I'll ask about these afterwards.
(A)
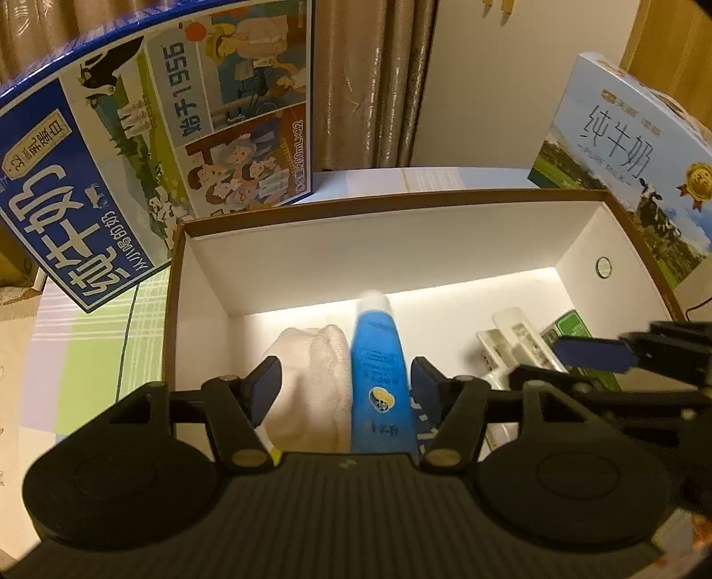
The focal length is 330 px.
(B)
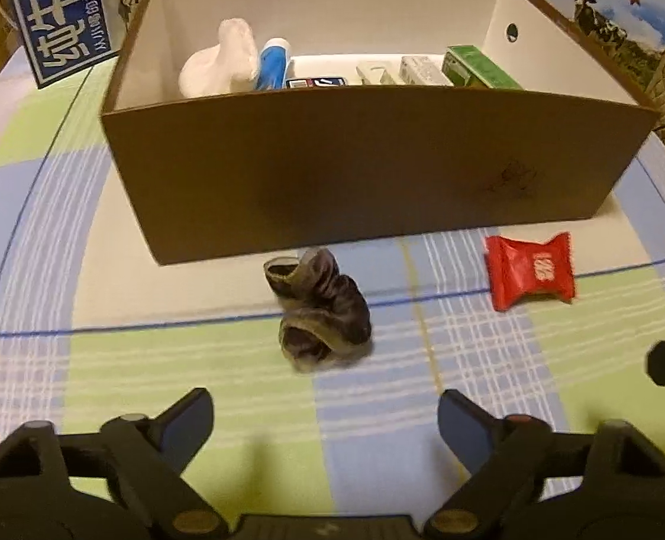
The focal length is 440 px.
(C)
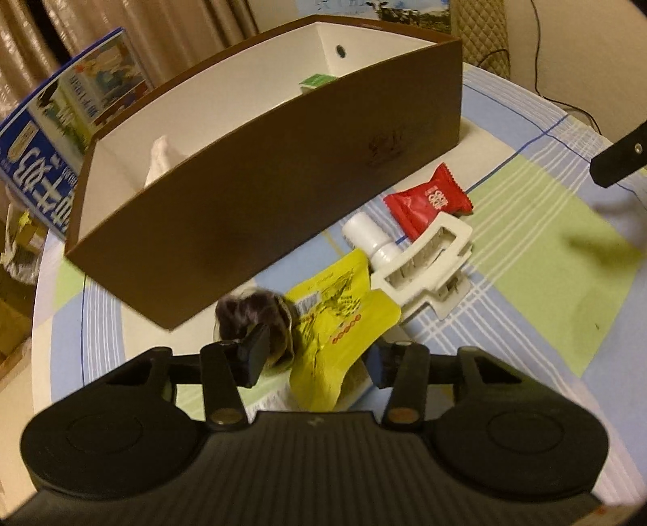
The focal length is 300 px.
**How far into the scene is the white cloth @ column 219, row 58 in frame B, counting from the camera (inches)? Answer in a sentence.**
From where the picture was taken, the white cloth @ column 219, row 58 in frame B is about 11.9 inches away.

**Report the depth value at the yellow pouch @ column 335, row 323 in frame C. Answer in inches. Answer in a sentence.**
The yellow pouch @ column 335, row 323 in frame C has a depth from the camera of 6.5 inches.

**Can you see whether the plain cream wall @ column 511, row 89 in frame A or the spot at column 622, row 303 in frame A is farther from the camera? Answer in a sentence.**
Of the plain cream wall @ column 511, row 89 in frame A and the spot at column 622, row 303 in frame A, the camera is farther from the plain cream wall @ column 511, row 89 in frame A.

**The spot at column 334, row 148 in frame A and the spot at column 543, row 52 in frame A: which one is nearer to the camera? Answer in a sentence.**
Weighing the spot at column 334, row 148 in frame A against the spot at column 543, row 52 in frame A for camera distance, the nearer is the spot at column 543, row 52 in frame A.

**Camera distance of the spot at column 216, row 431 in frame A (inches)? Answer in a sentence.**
Seen from the camera, the spot at column 216, row 431 in frame A lies at a depth of 2.7 inches.

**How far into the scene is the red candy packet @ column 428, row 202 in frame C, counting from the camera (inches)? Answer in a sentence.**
The distance between the camera and the red candy packet @ column 428, row 202 in frame C comes out to 8.6 inches.

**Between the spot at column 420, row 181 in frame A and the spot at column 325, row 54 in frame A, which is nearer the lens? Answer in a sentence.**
Out of the spot at column 325, row 54 in frame A and the spot at column 420, row 181 in frame A, closest to the camera is the spot at column 420, row 181 in frame A.

